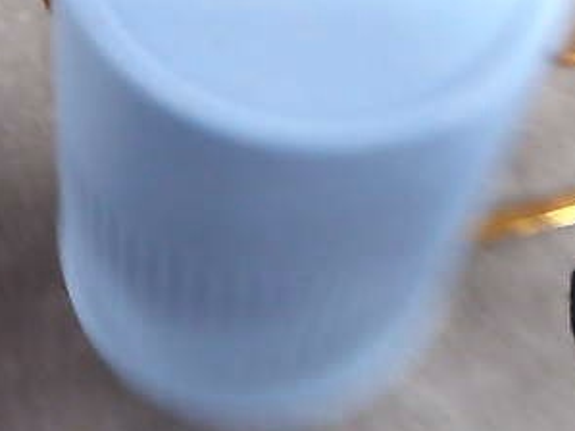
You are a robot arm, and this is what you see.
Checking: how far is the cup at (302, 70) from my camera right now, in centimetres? 9.1 centimetres
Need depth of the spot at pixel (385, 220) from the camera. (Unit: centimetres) 11.5 centimetres
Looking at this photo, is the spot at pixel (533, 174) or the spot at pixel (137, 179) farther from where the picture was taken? the spot at pixel (533, 174)
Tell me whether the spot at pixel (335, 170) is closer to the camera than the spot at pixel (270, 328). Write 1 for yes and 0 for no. 1
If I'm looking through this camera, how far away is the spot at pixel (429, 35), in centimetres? 9.5 centimetres
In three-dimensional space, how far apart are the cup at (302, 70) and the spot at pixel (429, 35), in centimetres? 1.5 centimetres
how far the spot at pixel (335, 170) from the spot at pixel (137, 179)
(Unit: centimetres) 2.7 centimetres
